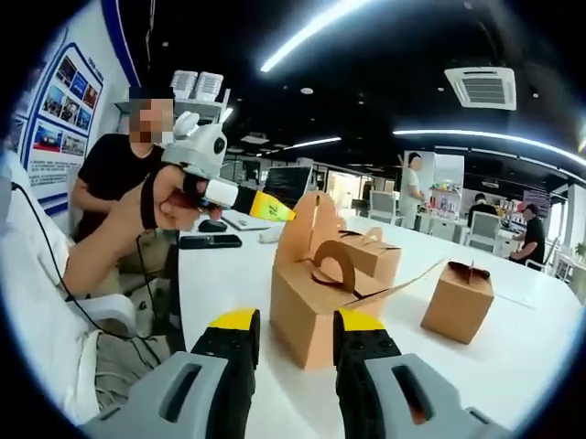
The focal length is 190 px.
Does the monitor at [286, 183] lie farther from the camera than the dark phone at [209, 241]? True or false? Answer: true
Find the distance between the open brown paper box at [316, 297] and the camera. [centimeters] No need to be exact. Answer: 16 cm
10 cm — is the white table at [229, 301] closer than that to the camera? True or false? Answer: false
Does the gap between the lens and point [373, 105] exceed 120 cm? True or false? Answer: true
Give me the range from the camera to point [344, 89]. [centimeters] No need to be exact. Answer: 254 cm
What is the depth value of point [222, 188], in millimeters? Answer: 181 mm
